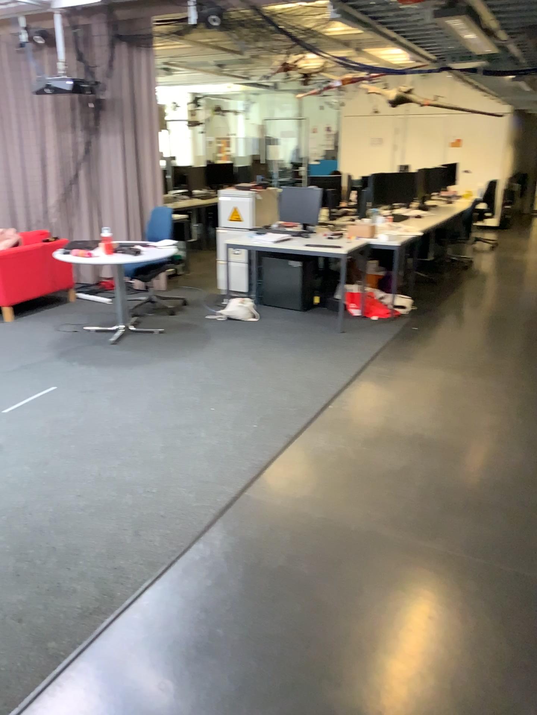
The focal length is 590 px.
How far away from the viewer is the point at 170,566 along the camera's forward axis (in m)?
2.31

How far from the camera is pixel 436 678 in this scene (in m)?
1.84

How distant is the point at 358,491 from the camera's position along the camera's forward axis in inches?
112

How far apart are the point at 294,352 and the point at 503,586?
8.81ft

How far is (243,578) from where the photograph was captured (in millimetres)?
2264

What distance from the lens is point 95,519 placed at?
2.60m

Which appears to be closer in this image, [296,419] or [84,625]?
[84,625]

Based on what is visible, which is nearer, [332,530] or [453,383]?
[332,530]

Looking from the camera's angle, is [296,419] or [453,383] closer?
[296,419]

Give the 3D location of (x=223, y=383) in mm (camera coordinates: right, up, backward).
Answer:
(-300, -228, -4094)

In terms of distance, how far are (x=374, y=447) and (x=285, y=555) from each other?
1040 millimetres

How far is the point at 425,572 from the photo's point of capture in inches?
90.4

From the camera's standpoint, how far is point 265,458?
10.3ft

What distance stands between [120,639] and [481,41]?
139 inches

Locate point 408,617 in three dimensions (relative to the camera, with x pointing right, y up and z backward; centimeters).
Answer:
(49, -94, -208)

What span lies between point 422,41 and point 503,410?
231 centimetres

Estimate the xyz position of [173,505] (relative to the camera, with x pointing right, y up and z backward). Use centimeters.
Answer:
(-43, -71, -271)

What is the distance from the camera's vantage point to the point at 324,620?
2.07m

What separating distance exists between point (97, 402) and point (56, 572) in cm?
161

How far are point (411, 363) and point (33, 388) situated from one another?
268 cm

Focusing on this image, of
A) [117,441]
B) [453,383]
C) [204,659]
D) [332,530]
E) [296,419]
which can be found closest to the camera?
[204,659]

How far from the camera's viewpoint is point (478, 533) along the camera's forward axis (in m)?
2.52

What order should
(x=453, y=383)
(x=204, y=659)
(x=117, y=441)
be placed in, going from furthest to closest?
(x=453, y=383) > (x=117, y=441) > (x=204, y=659)
